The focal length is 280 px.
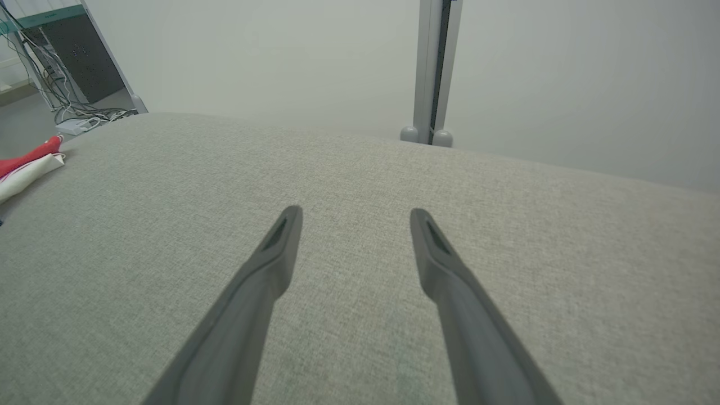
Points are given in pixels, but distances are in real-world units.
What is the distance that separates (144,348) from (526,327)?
20.5 cm

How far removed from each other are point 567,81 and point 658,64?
4.41 inches

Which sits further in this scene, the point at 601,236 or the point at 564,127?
the point at 564,127

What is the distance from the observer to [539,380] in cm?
5.2

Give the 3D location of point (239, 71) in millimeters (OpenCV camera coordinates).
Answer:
(-303, -332, 704)

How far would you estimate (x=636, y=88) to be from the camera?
392 millimetres

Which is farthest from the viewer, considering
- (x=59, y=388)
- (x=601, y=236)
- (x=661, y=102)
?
(x=661, y=102)

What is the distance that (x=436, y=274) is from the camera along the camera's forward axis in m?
0.080

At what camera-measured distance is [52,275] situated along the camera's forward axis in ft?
0.626

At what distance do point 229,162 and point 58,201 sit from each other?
0.167 metres

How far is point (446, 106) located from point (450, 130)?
0.174 feet

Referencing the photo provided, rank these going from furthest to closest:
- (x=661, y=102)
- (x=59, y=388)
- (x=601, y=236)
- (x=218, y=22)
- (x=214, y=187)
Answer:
(x=218, y=22)
(x=661, y=102)
(x=214, y=187)
(x=601, y=236)
(x=59, y=388)

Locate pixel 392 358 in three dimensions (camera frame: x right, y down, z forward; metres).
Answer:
(0.017, 0.077, 0.134)

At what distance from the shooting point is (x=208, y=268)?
0.183 metres

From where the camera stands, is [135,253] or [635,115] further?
[635,115]

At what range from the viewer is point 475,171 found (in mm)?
260

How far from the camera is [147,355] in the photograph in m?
0.143

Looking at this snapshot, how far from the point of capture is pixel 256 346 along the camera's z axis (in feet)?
0.210

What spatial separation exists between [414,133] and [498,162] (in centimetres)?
34.0

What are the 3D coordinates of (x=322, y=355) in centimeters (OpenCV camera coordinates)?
(-1.8, 7.8, 13.7)

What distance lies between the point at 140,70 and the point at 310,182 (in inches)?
38.76

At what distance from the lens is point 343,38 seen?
538 mm

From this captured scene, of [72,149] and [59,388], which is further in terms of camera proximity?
[72,149]
